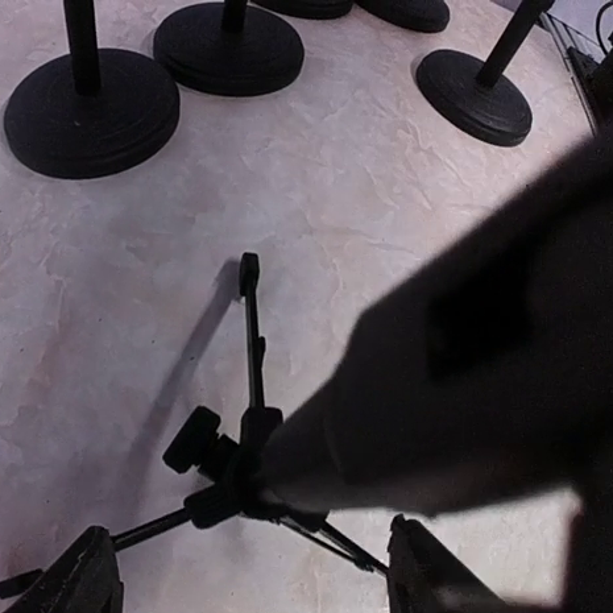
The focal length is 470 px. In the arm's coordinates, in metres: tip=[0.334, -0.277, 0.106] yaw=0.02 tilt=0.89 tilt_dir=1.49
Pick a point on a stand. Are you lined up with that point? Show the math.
Stand: pixel (92, 112)
Spot straight below the gripper: (224, 534)
Error right in the image ≈ -0.080 m
Error up in the image ≈ 0.218 m
Image right, in the arm's axes = (cos(yaw), sin(yaw)) = (cos(0.02), sin(0.02)) = (1.000, 0.020)
Image up, in the arm's axes = (-sin(yaw), cos(yaw)) = (-0.020, 1.000)
Move = error right × image right + error up × image up = -0.080 × (1.000, 0.020) + 0.218 × (-0.020, 1.000) = (-0.084, 0.216) m
New position = tip + move = (0.334, -0.277) + (-0.084, 0.216) = (0.250, -0.061) m
Distance to move = √((-0.084)² + 0.216²) = 0.232 m
Lined up (within 0.02 m)? 0.232 ≥ 0.02, so no
